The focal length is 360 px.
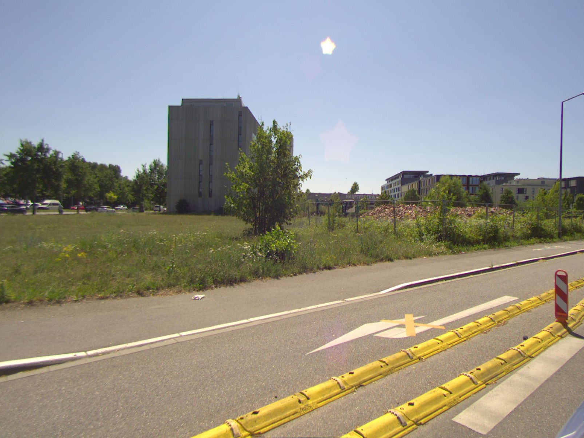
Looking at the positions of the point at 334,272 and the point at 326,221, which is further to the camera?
the point at 326,221

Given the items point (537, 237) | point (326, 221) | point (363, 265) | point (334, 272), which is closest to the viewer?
point (334, 272)

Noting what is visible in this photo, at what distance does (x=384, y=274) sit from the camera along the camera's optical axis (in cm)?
851

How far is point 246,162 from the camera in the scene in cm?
1611

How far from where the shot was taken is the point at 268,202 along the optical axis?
16.2 meters

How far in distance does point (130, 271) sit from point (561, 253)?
15.5 m

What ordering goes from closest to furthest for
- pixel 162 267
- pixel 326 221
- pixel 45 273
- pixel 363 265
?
pixel 45 273 < pixel 162 267 < pixel 363 265 < pixel 326 221

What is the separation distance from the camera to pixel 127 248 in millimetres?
10680

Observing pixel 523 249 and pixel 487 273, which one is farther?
pixel 523 249

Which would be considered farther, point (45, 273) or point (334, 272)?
point (334, 272)

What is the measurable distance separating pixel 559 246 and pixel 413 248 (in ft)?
31.6

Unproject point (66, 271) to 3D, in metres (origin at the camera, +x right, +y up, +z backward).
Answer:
(-4.32, -0.96, -7.19)

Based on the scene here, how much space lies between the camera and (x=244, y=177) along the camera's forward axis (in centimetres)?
1640

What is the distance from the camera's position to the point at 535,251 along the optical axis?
14.6 m

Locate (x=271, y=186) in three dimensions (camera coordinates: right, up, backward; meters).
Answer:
(-0.92, 1.41, -16.23)

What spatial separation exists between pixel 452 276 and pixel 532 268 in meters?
3.52

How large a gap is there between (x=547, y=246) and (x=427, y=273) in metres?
12.0

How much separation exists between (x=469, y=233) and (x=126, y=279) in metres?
13.5

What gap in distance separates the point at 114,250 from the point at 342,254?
234 inches

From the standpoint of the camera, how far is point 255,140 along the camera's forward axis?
16.8 metres

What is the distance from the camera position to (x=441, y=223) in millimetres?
14329

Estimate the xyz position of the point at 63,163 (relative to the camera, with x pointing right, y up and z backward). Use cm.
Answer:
(-3427, 806, -5615)

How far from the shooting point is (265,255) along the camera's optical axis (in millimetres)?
8425
